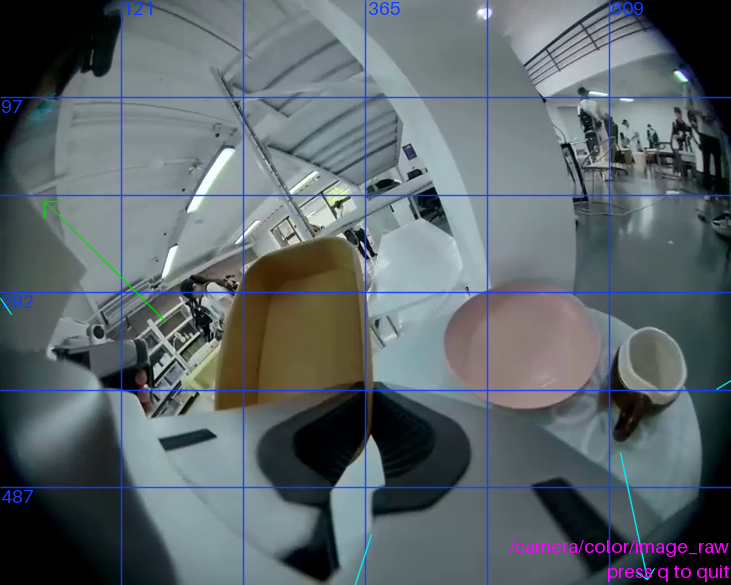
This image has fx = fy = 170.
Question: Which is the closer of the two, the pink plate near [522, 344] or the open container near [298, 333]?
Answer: The closer one is the open container.

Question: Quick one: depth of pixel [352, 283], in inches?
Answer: The camera is 6 inches from pixel [352, 283].

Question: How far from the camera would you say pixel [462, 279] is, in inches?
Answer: I'd estimate 24 inches.

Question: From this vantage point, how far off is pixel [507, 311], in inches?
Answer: It's 11 inches away.

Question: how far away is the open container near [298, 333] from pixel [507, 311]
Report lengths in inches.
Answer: Around 14 inches, point to point.

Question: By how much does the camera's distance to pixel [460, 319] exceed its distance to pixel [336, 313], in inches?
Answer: About 7 inches further away.

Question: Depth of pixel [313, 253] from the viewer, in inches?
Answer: That's 6 inches.

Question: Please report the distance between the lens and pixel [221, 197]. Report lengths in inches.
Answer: Its depth is about 91 inches.

